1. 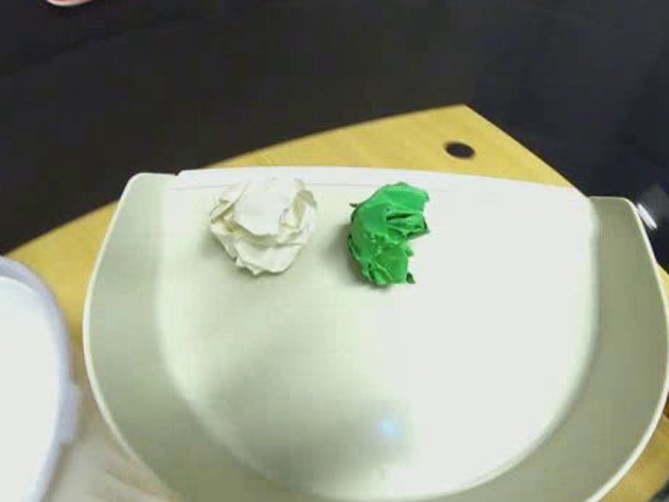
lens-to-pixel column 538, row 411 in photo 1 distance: 5.3 inches.
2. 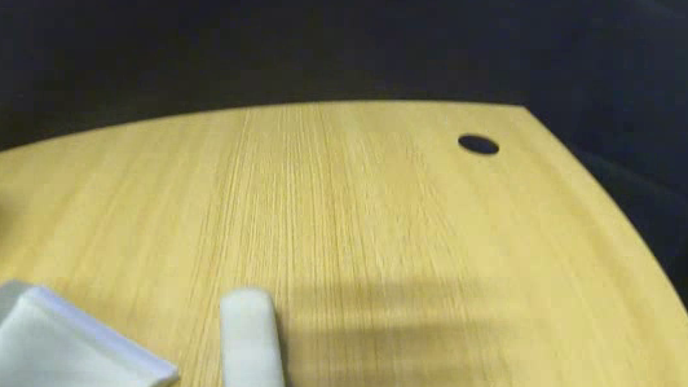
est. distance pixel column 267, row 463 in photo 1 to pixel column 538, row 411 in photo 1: 3.7 inches.
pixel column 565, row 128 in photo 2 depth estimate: 23.4 inches.
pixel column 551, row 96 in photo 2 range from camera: 21.8 inches.
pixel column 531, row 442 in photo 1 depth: 5.1 inches.
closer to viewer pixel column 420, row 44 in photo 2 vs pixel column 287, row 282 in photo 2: Pixel column 287, row 282 in photo 2.
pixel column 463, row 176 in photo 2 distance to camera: 14.9 inches.
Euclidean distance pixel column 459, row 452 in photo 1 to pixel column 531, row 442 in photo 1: 1.0 inches.
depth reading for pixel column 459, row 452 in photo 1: 5.1 inches.
